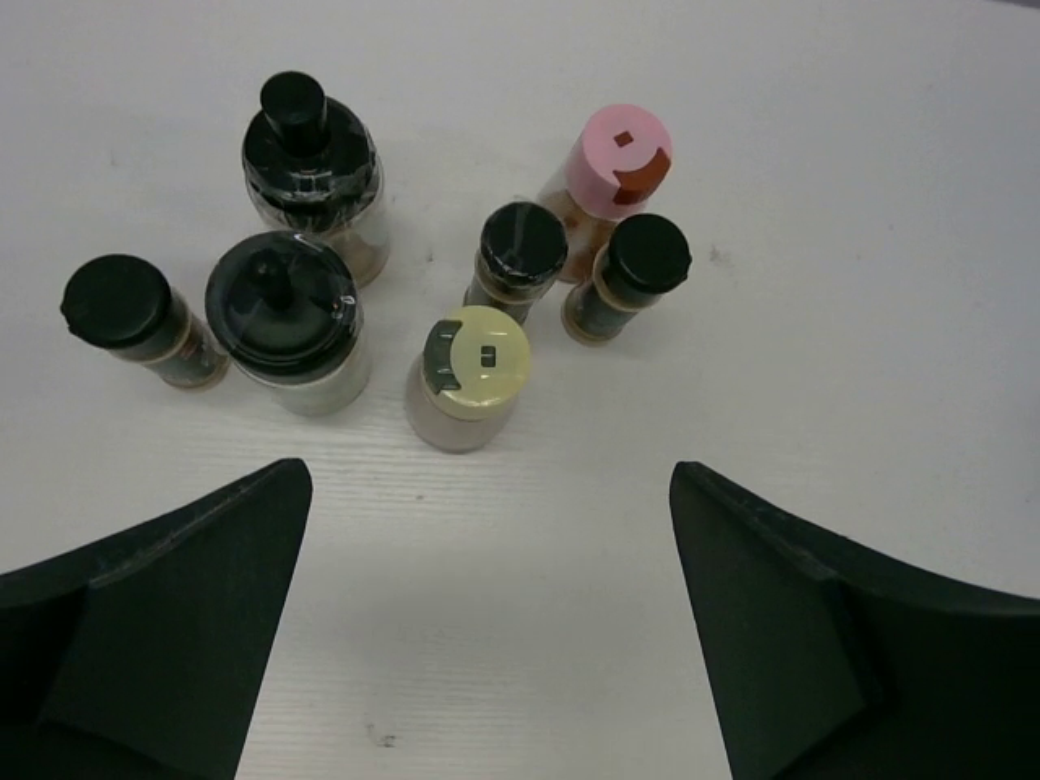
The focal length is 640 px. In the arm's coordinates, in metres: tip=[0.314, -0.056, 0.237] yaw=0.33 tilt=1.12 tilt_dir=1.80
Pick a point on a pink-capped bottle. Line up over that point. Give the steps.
Pink-capped bottle: at (623, 160)
Going straight down, the gripper lands at: (429, 515)
Gap right in the image ≈ 0.079 m
Gap up in the image ≈ 0.164 m
Image right, in the arm's axes = (cos(yaw), sin(yaw)) = (cos(0.33), sin(0.33)) = (0.946, 0.324)
Image up, in the arm's axes = (-sin(yaw), cos(yaw)) = (-0.324, 0.946)
Move = gap right · image right + gap up · image up = 0.079 · (0.946, 0.324) + 0.164 · (-0.324, 0.946) = (0.022, 0.181) m
Target = tip + move = (0.314, -0.056) + (0.022, 0.181) = (0.336, 0.125) m
Distance to move = √(0.022² + 0.181²) = 0.182 m
Lined up already (within 0.02 m)? 0.182 ≥ 0.02, so no
